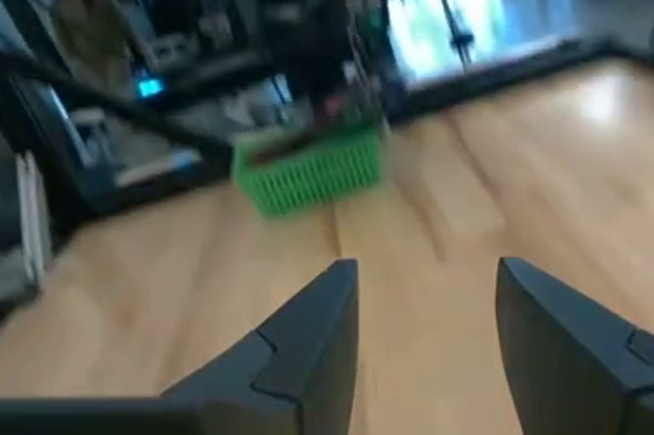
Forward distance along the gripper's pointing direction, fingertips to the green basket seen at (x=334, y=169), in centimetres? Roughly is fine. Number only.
41
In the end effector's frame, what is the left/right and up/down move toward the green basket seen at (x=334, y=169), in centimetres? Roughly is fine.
5 left / 12 down
